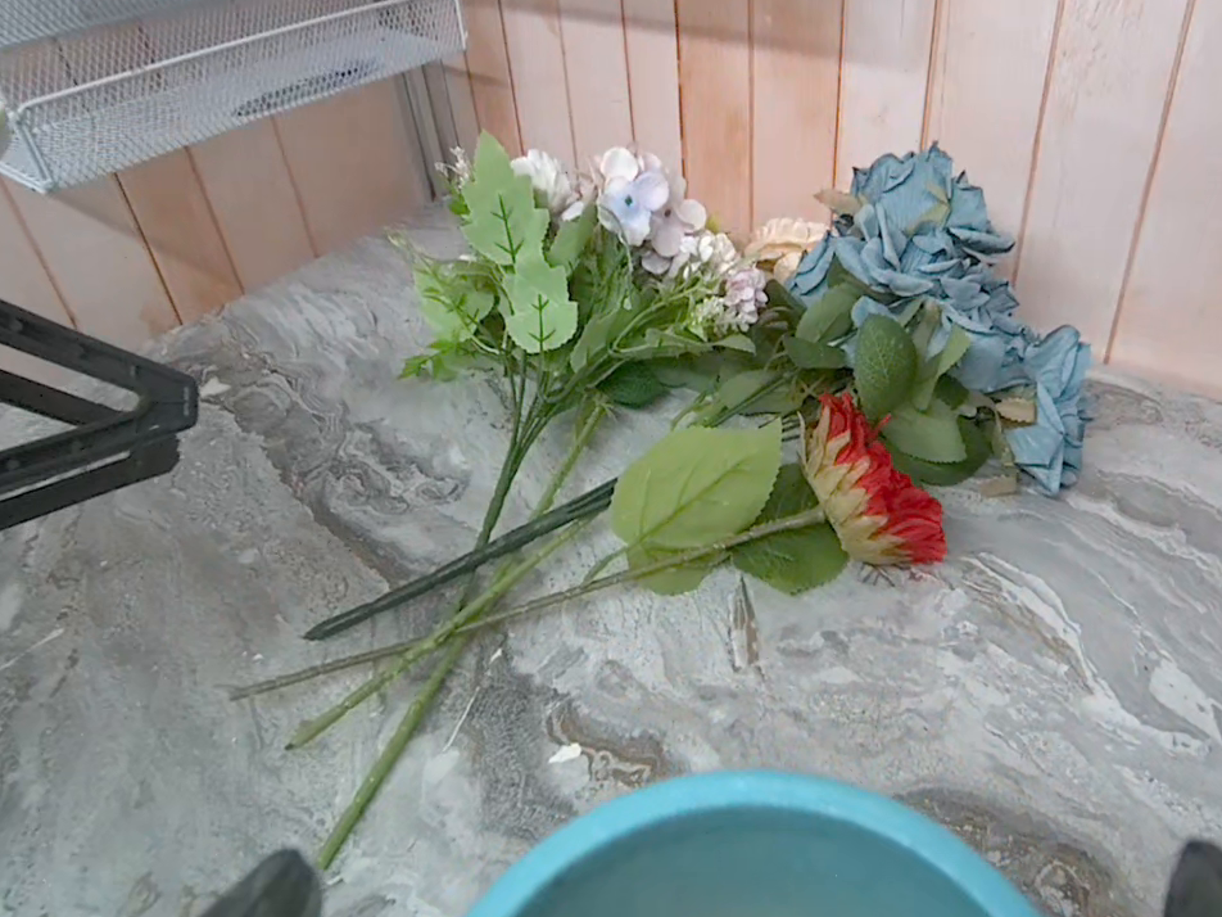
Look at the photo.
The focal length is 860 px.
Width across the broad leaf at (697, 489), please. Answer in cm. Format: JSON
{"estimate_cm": 7.3}
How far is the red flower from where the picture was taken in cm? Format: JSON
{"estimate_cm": 37.6}
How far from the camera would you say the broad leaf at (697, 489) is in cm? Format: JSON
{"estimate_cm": 40.2}
